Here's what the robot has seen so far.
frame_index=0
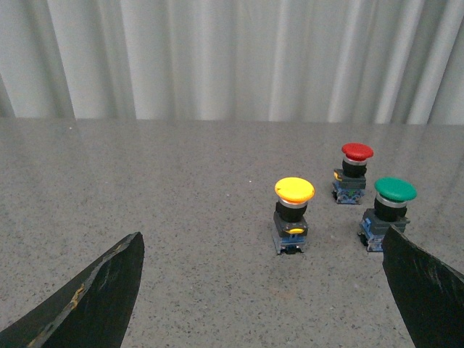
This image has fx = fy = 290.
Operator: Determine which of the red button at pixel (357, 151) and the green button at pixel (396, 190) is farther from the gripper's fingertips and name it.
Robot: red button
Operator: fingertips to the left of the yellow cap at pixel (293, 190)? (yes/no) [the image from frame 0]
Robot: Yes
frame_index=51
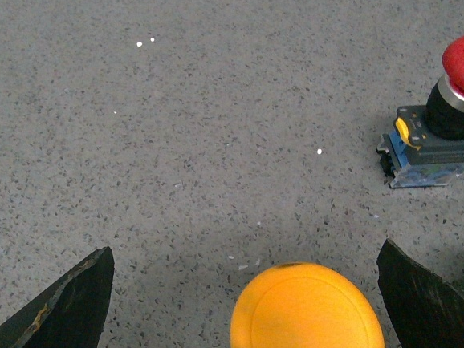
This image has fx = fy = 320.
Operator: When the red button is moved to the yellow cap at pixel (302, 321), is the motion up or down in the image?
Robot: down
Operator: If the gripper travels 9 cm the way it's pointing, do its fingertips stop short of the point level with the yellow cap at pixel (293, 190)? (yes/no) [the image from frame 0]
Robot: Yes
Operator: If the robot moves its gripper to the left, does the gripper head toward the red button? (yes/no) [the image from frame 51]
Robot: No
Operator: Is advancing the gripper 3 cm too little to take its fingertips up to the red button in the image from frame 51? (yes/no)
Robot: Yes
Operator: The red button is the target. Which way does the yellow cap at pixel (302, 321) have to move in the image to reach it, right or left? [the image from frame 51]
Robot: right
